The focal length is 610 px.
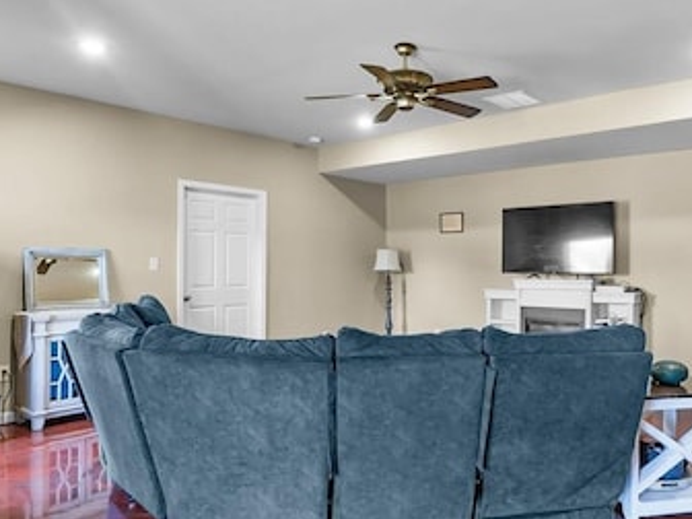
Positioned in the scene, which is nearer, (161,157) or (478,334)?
(478,334)

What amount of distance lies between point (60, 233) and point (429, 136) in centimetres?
323

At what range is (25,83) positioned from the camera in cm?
499

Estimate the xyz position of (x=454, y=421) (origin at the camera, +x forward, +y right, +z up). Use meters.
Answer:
(2.29, 0.43, -0.62)

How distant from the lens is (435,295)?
7.14 metres

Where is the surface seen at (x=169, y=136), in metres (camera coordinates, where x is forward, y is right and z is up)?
(5.86, -1.54, 1.11)

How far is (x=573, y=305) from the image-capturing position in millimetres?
5527

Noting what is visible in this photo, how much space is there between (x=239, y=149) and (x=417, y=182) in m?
2.17

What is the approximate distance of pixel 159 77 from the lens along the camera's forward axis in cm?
465

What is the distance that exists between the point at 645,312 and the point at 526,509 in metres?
3.61

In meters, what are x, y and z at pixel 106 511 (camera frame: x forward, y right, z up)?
(3.13, -1.12, -1.21)

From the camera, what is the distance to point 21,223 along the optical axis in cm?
506

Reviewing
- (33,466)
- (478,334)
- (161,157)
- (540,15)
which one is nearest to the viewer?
(478,334)

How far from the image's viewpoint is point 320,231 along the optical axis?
6959mm

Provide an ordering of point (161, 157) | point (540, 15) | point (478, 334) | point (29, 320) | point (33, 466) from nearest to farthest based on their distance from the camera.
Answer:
point (478, 334), point (540, 15), point (33, 466), point (29, 320), point (161, 157)

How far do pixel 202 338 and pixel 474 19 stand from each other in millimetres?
2201

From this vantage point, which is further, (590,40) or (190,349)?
(590,40)

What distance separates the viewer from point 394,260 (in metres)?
7.19

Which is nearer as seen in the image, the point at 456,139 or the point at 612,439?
the point at 612,439

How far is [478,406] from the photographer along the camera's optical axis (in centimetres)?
229

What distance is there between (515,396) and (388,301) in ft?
17.1

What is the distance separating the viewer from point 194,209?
19.9ft

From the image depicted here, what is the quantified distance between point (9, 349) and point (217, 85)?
8.26ft
